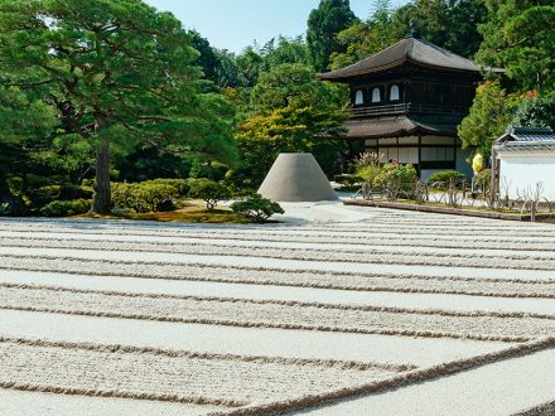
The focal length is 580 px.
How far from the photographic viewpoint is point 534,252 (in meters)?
5.99

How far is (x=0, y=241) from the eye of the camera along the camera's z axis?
23.3 feet

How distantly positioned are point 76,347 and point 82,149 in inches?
412

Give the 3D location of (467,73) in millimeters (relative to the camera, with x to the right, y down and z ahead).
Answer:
(8355, -5909, 25255)

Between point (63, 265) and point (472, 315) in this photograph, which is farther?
point (63, 265)

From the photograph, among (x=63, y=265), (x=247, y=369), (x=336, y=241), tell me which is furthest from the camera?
(x=336, y=241)

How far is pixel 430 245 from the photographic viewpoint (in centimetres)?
658

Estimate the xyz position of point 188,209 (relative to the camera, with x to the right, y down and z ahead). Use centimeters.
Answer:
(-205, 4, 1362)

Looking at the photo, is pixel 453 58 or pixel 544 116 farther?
pixel 453 58

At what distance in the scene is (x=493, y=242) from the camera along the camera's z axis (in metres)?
6.78

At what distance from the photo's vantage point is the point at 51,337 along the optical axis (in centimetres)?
329

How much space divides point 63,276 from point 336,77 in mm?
23564

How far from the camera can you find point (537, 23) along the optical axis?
20.5 metres

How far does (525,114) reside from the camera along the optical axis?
20047 millimetres

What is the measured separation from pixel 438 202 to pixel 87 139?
7.65 meters

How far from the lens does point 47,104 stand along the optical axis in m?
12.5

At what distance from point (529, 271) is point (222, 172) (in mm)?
18077

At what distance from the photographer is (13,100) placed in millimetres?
11839

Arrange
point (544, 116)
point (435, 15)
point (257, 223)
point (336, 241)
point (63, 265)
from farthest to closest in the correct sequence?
point (435, 15) > point (544, 116) > point (257, 223) > point (336, 241) > point (63, 265)

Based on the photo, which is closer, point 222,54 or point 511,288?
point 511,288

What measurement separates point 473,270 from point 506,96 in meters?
20.3

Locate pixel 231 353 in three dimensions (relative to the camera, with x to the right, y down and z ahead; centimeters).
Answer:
(-23, 73, 294)

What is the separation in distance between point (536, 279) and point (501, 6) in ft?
72.1
